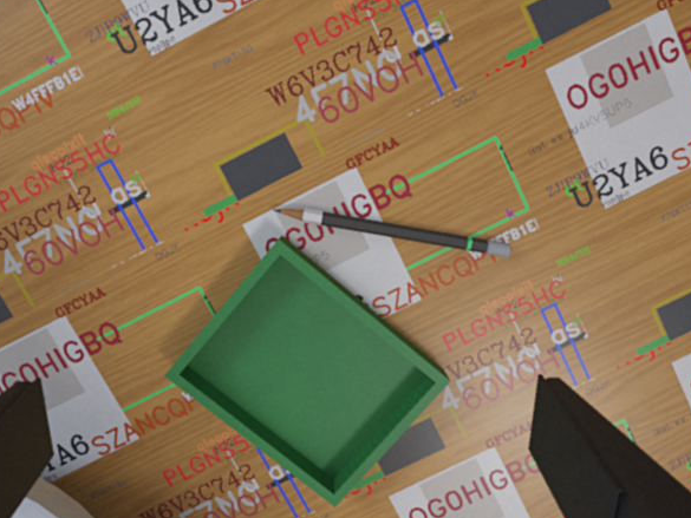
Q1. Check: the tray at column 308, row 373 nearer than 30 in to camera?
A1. yes

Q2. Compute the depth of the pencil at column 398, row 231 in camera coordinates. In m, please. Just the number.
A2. 0.301

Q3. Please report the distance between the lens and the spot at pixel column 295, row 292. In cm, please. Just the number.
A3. 30.9

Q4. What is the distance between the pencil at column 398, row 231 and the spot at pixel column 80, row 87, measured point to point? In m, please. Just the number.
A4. 0.174

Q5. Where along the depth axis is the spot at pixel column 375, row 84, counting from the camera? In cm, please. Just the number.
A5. 29.6

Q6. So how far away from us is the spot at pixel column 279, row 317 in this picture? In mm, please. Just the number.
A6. 311

